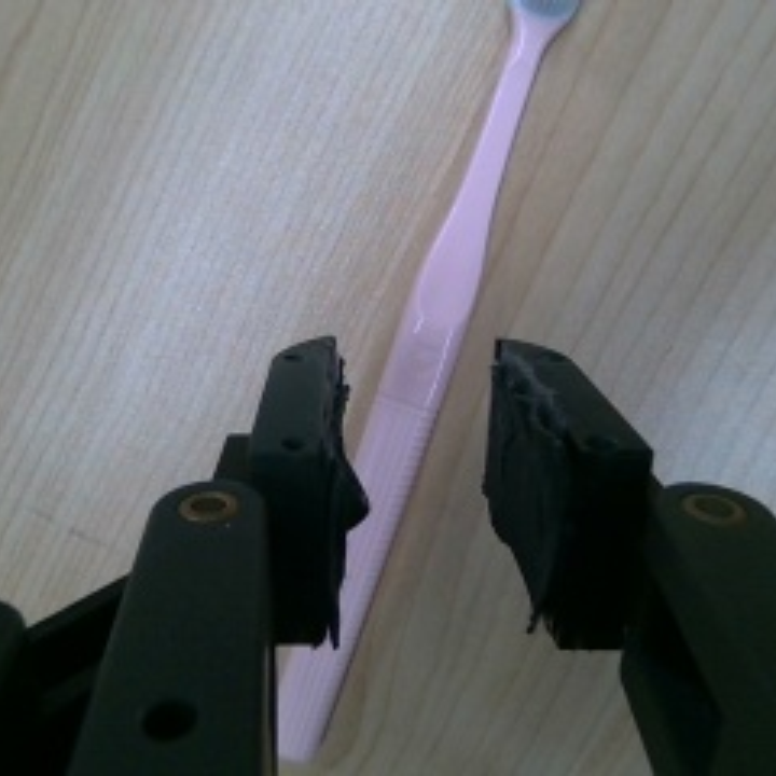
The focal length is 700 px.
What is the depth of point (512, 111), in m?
0.130
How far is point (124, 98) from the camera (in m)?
0.136
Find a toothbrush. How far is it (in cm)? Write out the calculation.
Pixel: (428, 337)
Edges: (387, 364), (445, 384)
Apparent span = √((445 − 387)² + (384 − 364)²) = 61 px
Real span ≈ 1.2 cm
Distance = focal length × real span ÷ apparent span = 700 × 1.2 ÷ 61 = 13.8 cm
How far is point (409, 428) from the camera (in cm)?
14.1
